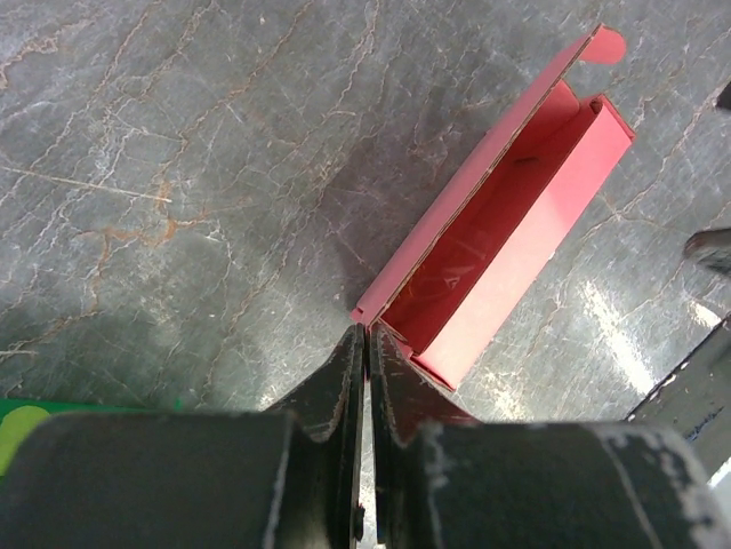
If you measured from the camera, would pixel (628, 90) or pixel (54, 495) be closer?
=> Pixel (54, 495).
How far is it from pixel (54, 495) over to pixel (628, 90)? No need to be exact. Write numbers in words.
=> Thirty-three centimetres.
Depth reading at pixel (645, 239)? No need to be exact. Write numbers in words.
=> Thirty centimetres.
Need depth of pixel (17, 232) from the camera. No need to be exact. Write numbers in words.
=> Nineteen centimetres.
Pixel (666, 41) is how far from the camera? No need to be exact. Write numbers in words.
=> Twenty-seven centimetres.
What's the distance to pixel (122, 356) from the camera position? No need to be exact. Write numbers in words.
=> Twenty-one centimetres.
